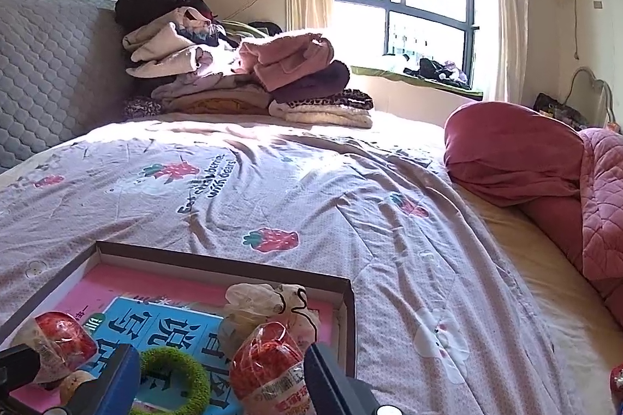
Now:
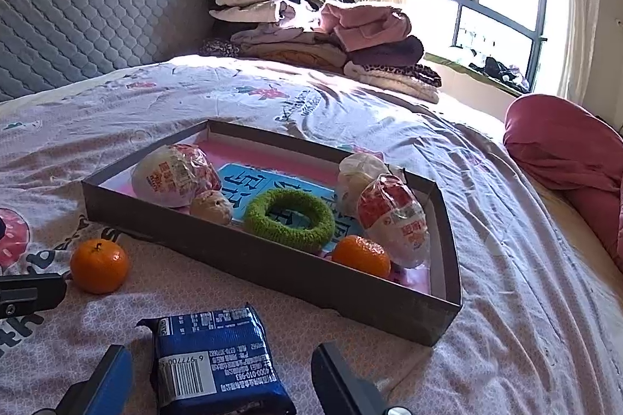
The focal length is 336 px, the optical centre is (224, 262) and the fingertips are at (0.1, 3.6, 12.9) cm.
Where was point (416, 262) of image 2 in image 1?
out of view
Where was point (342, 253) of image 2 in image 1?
out of view
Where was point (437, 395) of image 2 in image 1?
out of view
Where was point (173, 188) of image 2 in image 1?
[43, 371]
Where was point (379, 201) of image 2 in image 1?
[249, 375]
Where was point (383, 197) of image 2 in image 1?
[253, 369]
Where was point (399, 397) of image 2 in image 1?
out of view
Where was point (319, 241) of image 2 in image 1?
out of view
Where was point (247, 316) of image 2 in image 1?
out of view
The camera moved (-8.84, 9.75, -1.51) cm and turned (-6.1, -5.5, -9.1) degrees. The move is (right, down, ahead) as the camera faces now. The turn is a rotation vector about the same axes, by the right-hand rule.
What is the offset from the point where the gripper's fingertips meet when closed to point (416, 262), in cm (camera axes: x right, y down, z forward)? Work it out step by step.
In image 1: out of view, so can't triangulate
Depth ≈ 22.1 cm
Right of the camera ≈ 14.3 cm
Down from the camera ≈ 0.0 cm
From the fingertips = (right, down, depth) − fingertips = (14.3, 0.0, 22.1) − (0.1, 3.6, 12.9) = (14.2, -3.6, 9.2) cm
Between the fingers? no
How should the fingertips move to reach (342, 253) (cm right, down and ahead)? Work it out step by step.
In image 1: out of view, so can't triangulate
Depth ≈ 20.9 cm
Right of the camera ≈ 7.7 cm
Down from the camera ≈ -0.6 cm
From the fingertips = (right, down, depth) − fingertips = (7.7, -0.6, 20.9) − (0.1, 3.6, 12.9) = (7.6, -4.2, 8.0) cm
Between the fingers? no
